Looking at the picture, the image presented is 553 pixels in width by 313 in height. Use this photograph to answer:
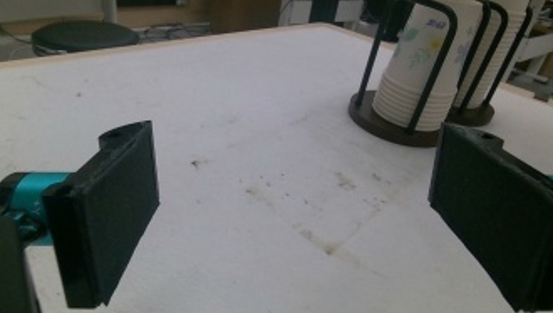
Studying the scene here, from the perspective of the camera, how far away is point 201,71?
43.7cm

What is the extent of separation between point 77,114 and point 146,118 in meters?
0.059

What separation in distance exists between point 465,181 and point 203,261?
15.1cm

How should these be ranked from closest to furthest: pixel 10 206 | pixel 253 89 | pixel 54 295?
pixel 10 206 < pixel 54 295 < pixel 253 89

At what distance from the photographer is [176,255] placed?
20.5cm

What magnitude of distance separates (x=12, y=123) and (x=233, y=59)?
277 mm

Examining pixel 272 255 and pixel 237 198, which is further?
pixel 237 198

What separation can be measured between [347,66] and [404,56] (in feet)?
0.671

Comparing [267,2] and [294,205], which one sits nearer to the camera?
[294,205]

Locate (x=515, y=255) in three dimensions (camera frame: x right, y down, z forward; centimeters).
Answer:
(4.8, 2.0, 7.6)

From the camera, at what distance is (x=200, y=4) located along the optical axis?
9.531ft

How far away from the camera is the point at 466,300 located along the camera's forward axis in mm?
213

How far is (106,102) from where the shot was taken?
0.336m

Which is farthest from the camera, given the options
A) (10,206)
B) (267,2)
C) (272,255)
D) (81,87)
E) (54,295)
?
(267,2)

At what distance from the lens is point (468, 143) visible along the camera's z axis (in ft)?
0.300

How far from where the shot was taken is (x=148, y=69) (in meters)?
0.415

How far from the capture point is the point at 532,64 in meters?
2.848

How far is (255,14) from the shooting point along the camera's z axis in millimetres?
2767

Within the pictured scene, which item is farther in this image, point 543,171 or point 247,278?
point 543,171

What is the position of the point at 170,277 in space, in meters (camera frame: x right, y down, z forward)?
(-0.056, 0.064, 0.192)

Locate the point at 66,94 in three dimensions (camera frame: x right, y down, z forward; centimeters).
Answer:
(-20.3, -6.0, 33.8)

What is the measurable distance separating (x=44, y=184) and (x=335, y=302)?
0.533 feet

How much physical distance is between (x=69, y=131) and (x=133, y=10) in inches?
107.36
